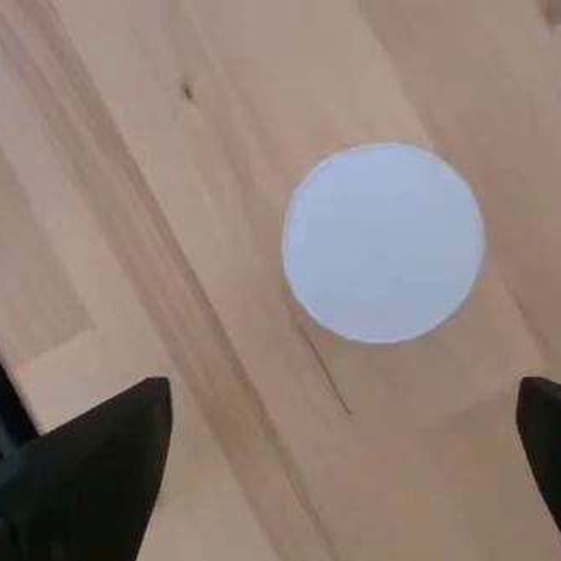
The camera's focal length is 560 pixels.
Is the breadth of the upright white-capped bottle smaller than 0.1 m? (yes/no)
yes

